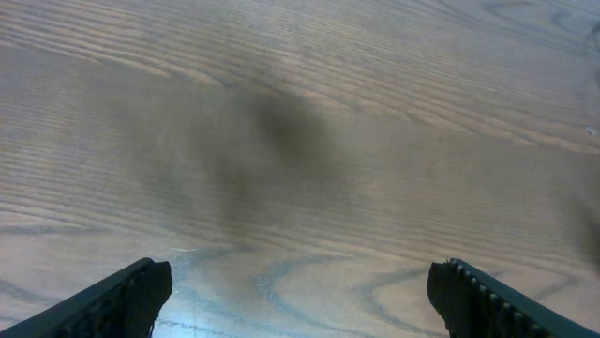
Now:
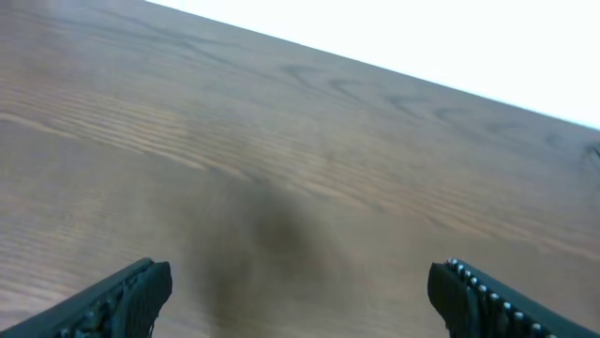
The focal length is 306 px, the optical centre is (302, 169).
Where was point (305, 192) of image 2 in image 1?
[278, 95]
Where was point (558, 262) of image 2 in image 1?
[528, 152]
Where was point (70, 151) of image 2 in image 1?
[13, 63]
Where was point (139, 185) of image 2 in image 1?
[100, 98]
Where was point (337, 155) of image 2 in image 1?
[312, 50]
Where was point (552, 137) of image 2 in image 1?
[558, 15]
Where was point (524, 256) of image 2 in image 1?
[497, 148]
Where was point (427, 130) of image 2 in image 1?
[417, 15]
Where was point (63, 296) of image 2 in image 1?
[49, 211]
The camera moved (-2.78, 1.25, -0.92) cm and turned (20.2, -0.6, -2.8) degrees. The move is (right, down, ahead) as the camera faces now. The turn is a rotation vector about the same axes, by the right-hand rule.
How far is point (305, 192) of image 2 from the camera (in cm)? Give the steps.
Match in image 1: (278, 95)
Lens distortion: small
Without the rotation = (278, 95) rotated by (-20.2, 0.6, 2.8) degrees = (283, 203)
Parallax in x = 283 - 305 = -22 px
Pixels from centre = 283 - 302 = -19 px
Depth = (focal length × move right - pixels from centre × move ahead) / parallax = (306 × (-2.78) - (-19) × (-0.92)) / (-22) = (-850.68 - 17.48) / (-22) = -868.16 / (-22) = 39.5 cm
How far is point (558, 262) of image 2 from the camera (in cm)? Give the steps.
Match in image 1: (528, 152)
Lens distortion: small
Without the rotation = (528, 152) rotated by (-20.2, 0.6, 2.8) degrees = (543, 275)
Parallax in x = 543 - 558 = -15 px
Pixels from centre = 543 - 302 = 241 px
Depth = (focal length × move right - pixels from centre × move ahead) / parallax = (306 × (-2.78) - 241 × (-0.92)) / (-15) = (-850.68 - (-221.72)) / (-15) = -628.96 / (-15) = 41.9 cm
